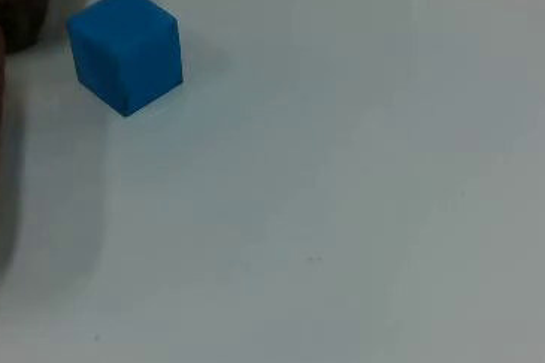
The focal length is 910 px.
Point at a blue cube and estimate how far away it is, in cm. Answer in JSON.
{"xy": [126, 45], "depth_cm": 53.5}
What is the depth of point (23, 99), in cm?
58.1
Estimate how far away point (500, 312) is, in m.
0.470
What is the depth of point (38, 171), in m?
0.540
